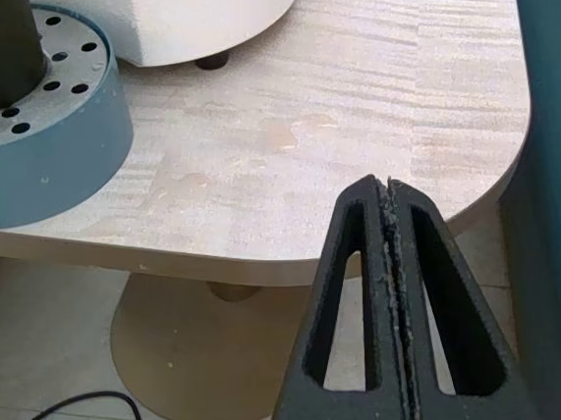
Can you see whether the surface at column 233, row 340 or the surface at column 122, row 129 is farther from the camera?
A. the surface at column 122, row 129 B. the surface at column 233, row 340
B. the surface at column 233, row 340
What's the straight distance from the surface at column 233, row 340 over to the surface at column 122, row 129?
A. 137.1 cm B. 19.1 cm C. 71.0 cm D. 36.8 cm
C. 71.0 cm
Could you tell me how far apart the surface at column 559, row 297 and the surface at column 549, row 262 really are?
A. 5.5 cm B. 3.9 cm
A. 5.5 cm
